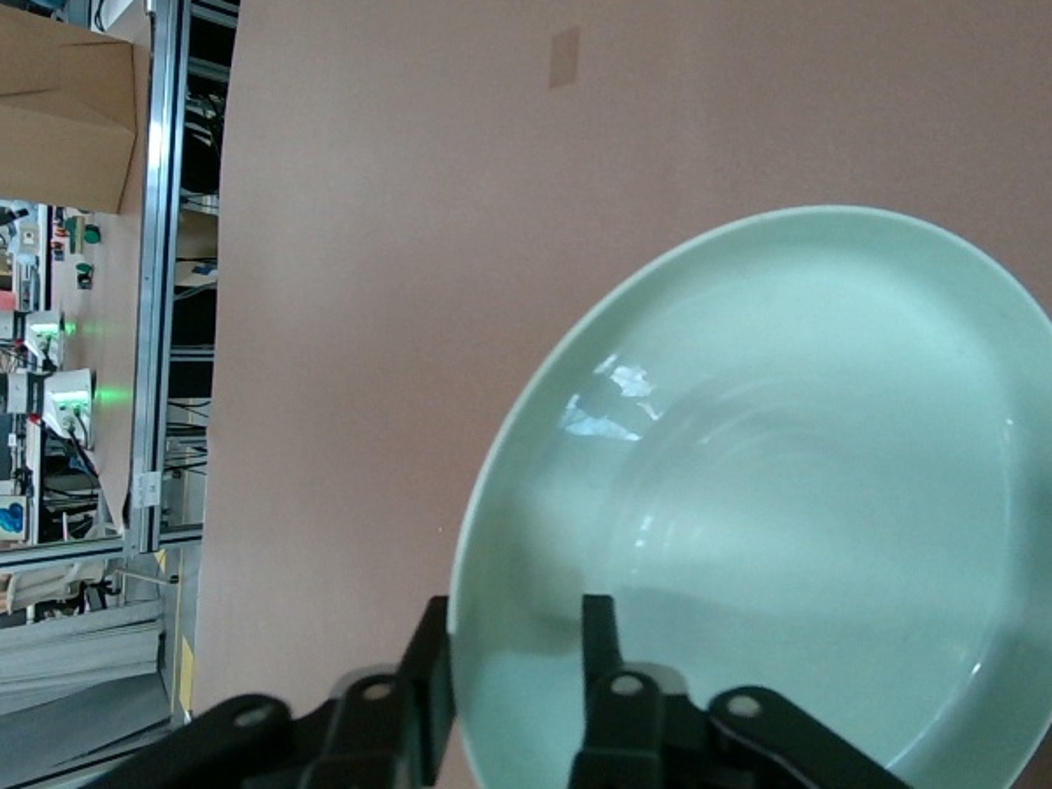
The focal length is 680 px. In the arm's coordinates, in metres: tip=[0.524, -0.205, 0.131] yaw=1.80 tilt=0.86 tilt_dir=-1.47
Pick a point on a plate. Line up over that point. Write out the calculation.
Plate: pixel (812, 442)
Going straight down, the gripper lands at: (815, 539)
Offset right in the image ≈ 0.044 m
Offset up in the image ≈ 0.044 m
Image right, in the arm's axes = (cos(yaw), sin(yaw)) = (cos(1.80), sin(1.80)) = (-0.227, 0.974)
Image up, in the arm's axes = (-sin(yaw), cos(yaw)) = (-0.974, -0.227)
Move = offset right · image right + offset up · image up = 0.044 · (-0.227, 0.974) + 0.044 · (-0.974, -0.227) = (-0.053, 0.033) m
New position = tip + move = (0.524, -0.205) + (-0.053, 0.033) = (0.471, -0.172) m
Distance to move = √((-0.053)² + 0.033²) = 0.062 m
Lined up to begin with (within 0.02 m)? 0.062 ≥ 0.02, so no
